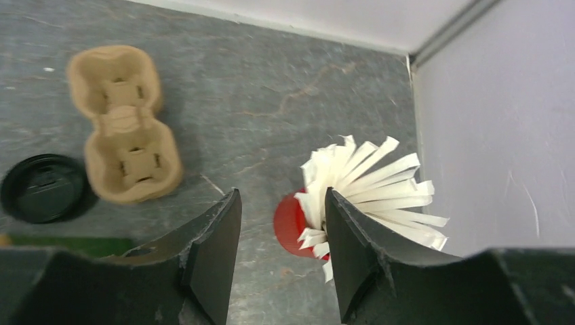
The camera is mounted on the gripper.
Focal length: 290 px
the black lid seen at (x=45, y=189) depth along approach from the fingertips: 13.5 centimeters
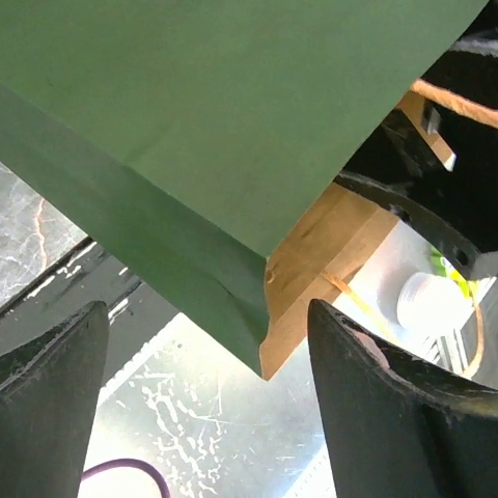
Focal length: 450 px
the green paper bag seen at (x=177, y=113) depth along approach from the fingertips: 2.4 centimeters
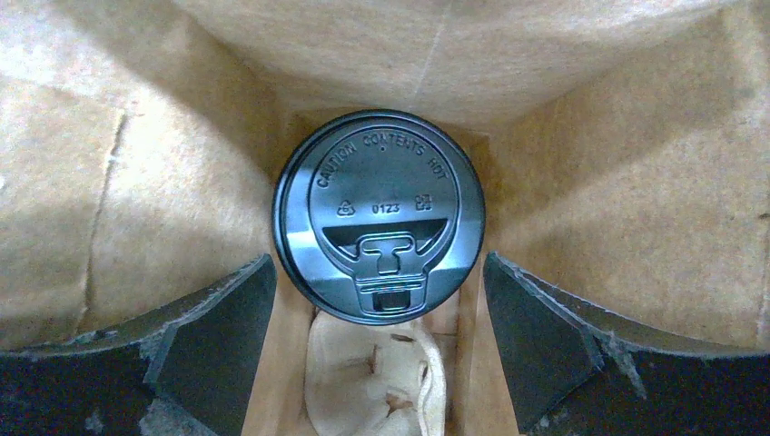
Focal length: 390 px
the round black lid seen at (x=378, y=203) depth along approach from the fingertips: 2.0 centimeters
